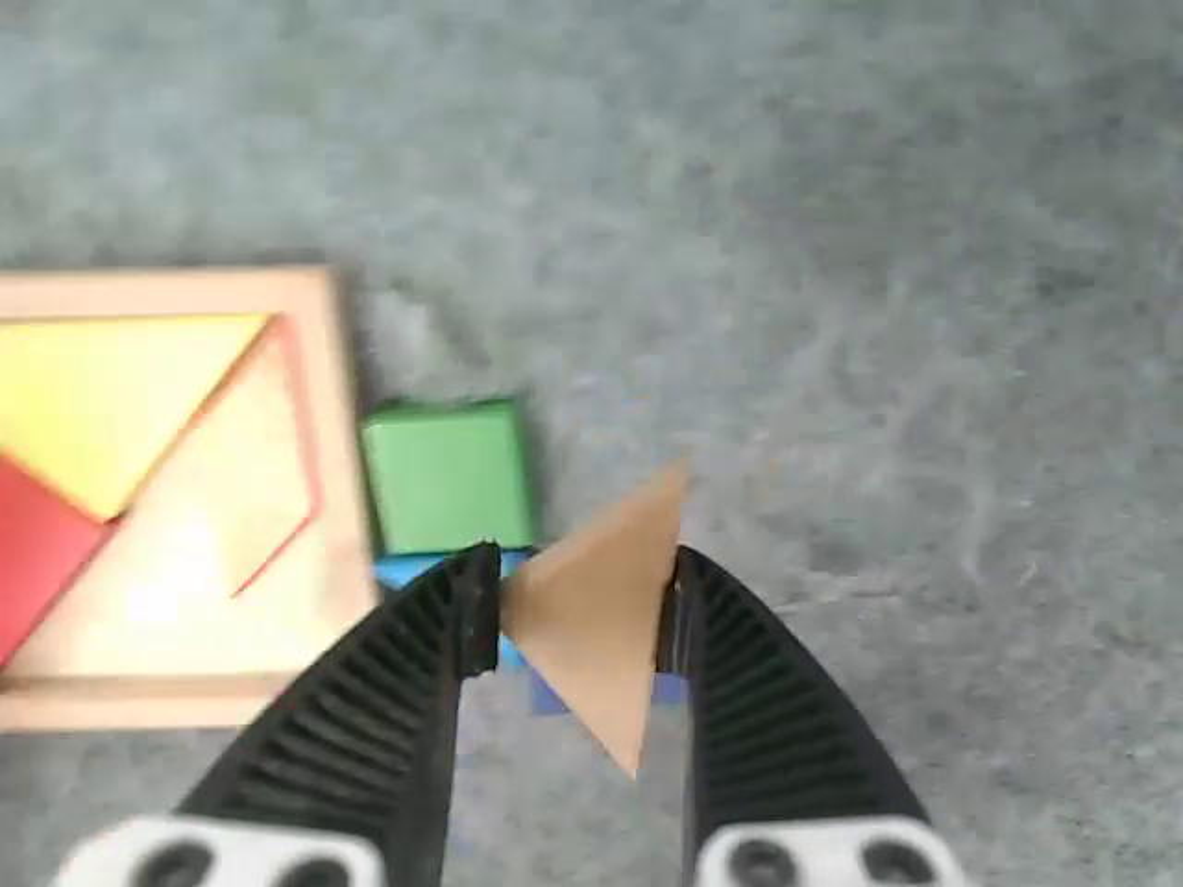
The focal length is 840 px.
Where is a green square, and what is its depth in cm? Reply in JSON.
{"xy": [448, 475], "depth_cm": 20.4}
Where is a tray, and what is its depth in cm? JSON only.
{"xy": [342, 427], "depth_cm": 19.9}
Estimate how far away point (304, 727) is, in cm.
8.7
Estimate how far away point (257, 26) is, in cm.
18.1
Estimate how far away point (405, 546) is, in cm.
21.0
